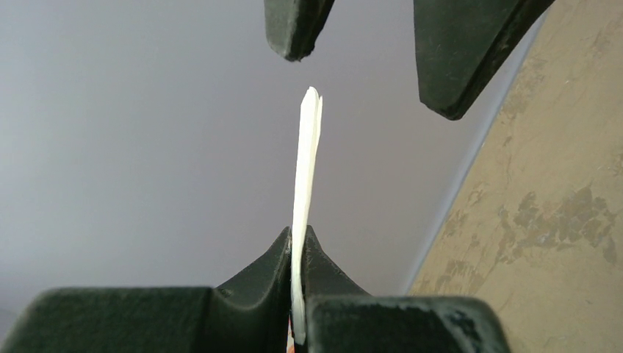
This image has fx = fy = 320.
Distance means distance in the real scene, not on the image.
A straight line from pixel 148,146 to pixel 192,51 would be 200mm long.
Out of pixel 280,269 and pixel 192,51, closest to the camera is pixel 280,269.
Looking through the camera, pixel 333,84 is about 659mm away.
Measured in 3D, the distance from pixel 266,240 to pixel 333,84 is 355mm.
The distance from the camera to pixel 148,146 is 603mm.
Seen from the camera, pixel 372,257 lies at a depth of 708mm.
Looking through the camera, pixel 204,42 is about 596mm away.
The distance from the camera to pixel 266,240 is 665mm.
